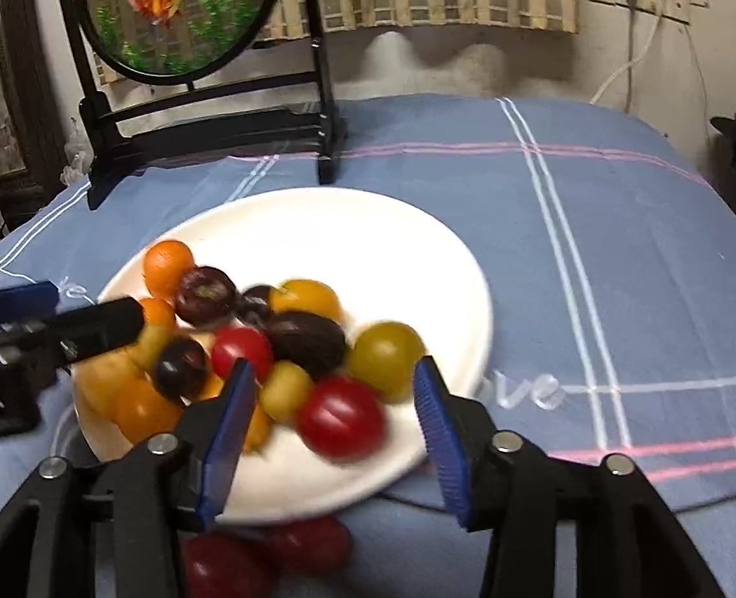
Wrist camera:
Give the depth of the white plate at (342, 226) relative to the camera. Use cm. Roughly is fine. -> 30 centimetres
